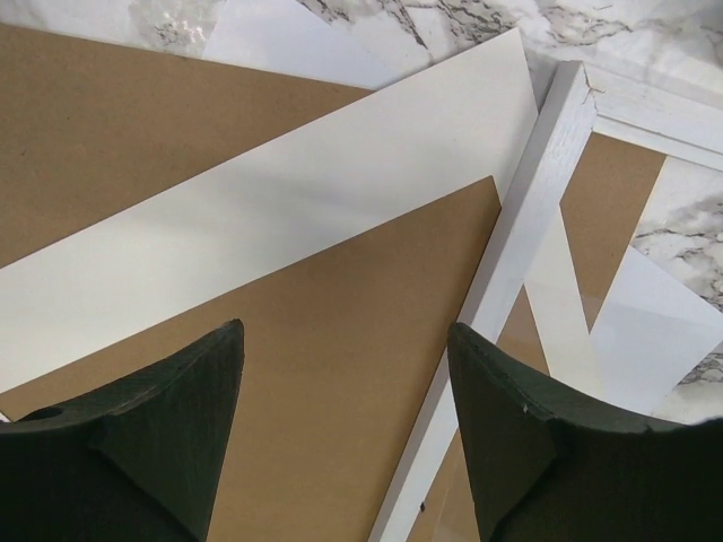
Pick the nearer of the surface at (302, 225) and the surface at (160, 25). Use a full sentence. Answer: Checking the surface at (302, 225) against the surface at (160, 25), the one with less depth is the surface at (160, 25).
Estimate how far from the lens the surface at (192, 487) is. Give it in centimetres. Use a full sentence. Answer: The camera sees the surface at (192, 487) at a depth of 10.3 cm.
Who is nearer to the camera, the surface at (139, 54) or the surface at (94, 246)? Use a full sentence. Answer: Of the surface at (139, 54) and the surface at (94, 246), the one in front from the camera's view is the surface at (139, 54).
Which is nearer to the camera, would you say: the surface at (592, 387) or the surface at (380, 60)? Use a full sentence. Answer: From the camera's viewpoint, the closer of the surface at (592, 387) and the surface at (380, 60) is the surface at (380, 60).
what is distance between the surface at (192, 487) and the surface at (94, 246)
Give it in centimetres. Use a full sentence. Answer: distance from the surface at (192, 487) to the surface at (94, 246) is roughly 12.5 cm
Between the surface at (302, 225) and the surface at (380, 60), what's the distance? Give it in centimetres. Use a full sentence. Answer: The vector from the surface at (302, 225) to the surface at (380, 60) has a length of 7.2 cm.
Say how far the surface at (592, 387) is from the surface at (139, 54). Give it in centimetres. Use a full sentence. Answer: The 3D distance between the surface at (592, 387) and the surface at (139, 54) comes to 27.0 cm.
